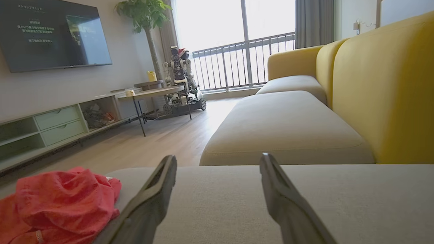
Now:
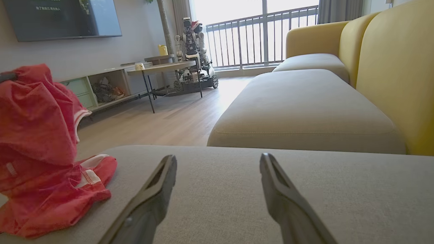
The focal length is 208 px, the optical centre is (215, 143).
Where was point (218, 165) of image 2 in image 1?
[211, 181]
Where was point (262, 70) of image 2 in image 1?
[247, 92]
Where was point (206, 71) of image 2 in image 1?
[194, 94]
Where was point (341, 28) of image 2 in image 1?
[316, 52]
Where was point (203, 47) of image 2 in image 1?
[191, 73]
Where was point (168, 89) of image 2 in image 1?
[157, 112]
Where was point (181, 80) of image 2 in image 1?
[170, 104]
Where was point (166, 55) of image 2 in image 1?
[155, 81]
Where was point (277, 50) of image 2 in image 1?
[260, 73]
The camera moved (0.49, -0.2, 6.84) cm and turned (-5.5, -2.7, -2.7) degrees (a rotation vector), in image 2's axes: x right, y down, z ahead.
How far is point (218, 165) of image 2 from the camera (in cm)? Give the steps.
Same point in image 1: (211, 181)
Lens distortion: small
With the camera's turn undone = (211, 181) rotated by (5.5, 2.7, 2.7) degrees = (219, 161)
Shift in y = 161 - 165 = -4 px, too small to triangulate
Depth by eye ~ 39.3 cm
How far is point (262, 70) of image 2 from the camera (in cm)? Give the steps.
Same point in image 1: (247, 92)
Lens distortion: small
With the camera's turn undone = (247, 92) rotated by (5.5, 2.7, 2.7) degrees = (261, 72)
Shift in y = 72 - 70 = 2 px, too small to triangulate
Depth by eye ~ 376.9 cm
